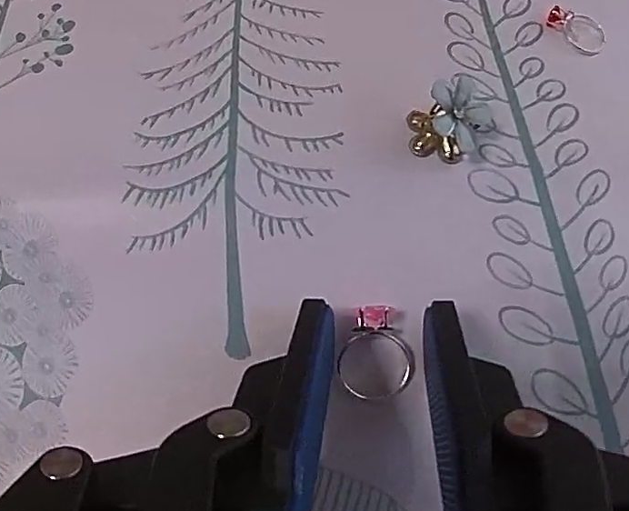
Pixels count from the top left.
### Work out which of the pink stone @ (377, 366) and the blue flower clip @ (447, 125) is closer to the camera.
pink stone

### Estimate the camera's range to the tree-print cloth @ (50, 230). (Unit: cm) A rough figure will do. Digits only.
15

### How far does pixel (561, 487) lie from the point of view of this shot? (Unit: cm) A rough figure will do. Digits only.
6

